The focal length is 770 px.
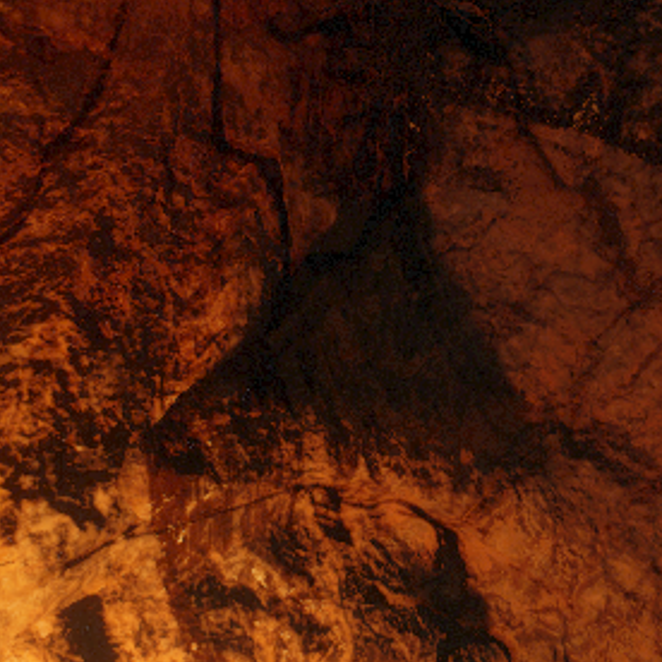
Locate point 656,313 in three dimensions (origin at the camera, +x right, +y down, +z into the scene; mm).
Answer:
(1674, -85, 3772)

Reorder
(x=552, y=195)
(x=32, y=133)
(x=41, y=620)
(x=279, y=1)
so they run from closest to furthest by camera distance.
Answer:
(x=32, y=133) < (x=279, y=1) < (x=41, y=620) < (x=552, y=195)

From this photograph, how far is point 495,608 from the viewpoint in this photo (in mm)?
4138

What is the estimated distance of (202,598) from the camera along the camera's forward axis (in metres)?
4.10

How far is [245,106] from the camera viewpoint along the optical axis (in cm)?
348

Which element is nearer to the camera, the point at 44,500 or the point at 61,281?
the point at 61,281

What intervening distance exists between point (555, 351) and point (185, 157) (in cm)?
215

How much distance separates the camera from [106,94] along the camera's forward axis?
3.04 m

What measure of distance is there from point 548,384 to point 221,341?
5.59 feet

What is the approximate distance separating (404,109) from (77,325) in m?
1.94

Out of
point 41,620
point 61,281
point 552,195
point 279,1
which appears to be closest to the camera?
point 61,281

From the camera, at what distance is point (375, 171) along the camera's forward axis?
4124mm

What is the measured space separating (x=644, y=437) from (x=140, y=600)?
8.10 ft

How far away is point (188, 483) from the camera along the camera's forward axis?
12.4 feet

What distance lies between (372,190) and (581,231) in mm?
1167

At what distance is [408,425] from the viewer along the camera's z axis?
160 inches

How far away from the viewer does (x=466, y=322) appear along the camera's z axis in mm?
4325

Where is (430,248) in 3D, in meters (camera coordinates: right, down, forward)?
(0.58, -0.48, 4.36)

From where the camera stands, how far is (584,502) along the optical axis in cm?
387

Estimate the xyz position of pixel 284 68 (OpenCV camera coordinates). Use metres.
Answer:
(-0.21, -1.23, 3.53)

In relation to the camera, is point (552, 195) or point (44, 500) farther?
point (552, 195)

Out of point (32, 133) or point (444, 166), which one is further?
point (444, 166)

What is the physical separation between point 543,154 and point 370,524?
215cm
